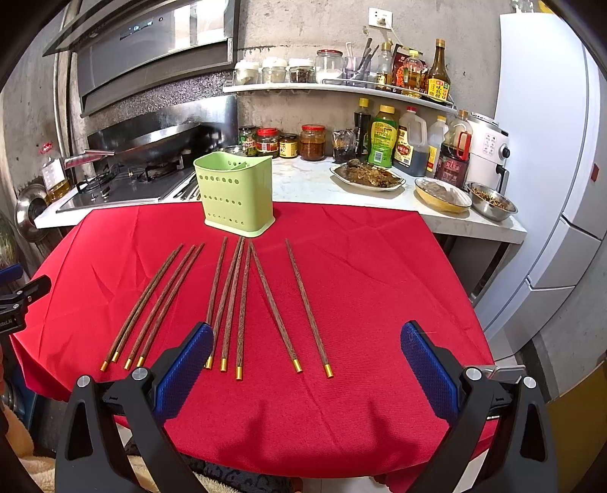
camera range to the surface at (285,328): 28.3 centimeters.
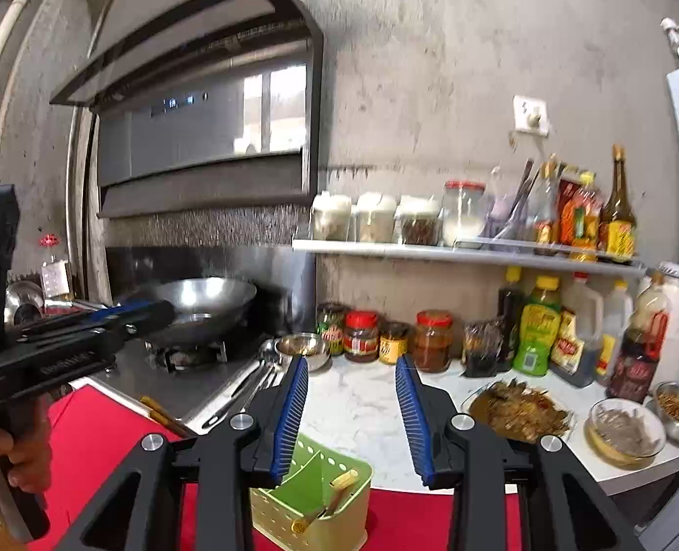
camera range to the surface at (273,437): 7.1 centimeters.
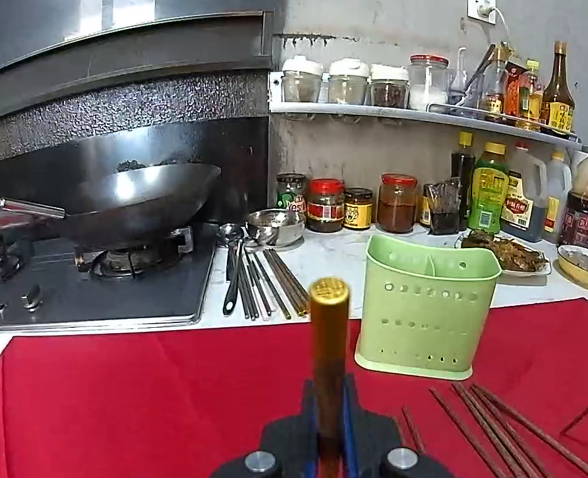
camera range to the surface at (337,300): 7.1 centimeters.
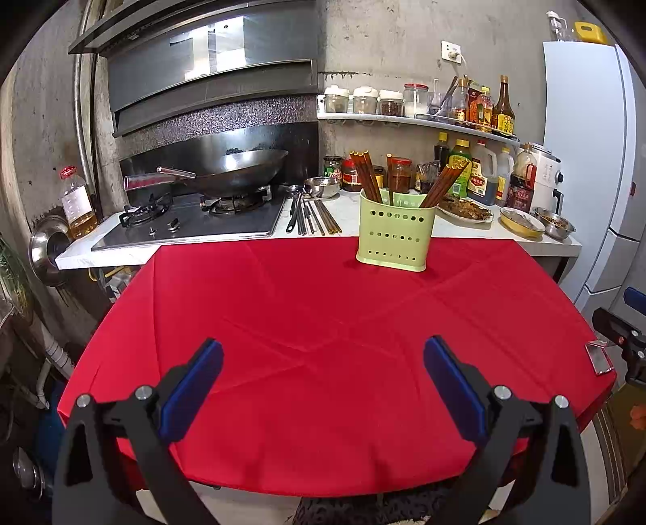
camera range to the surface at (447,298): 39.6 centimeters.
